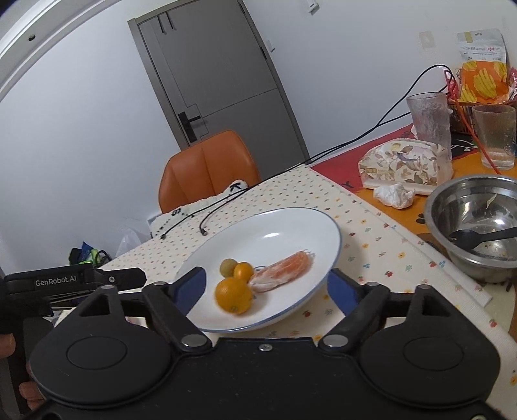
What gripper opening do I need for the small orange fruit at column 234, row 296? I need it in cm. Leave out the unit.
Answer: 3.9
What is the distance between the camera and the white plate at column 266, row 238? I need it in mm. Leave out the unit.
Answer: 332
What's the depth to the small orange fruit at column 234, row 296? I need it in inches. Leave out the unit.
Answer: 8.9
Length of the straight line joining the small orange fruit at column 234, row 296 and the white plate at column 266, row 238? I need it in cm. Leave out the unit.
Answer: 12.1
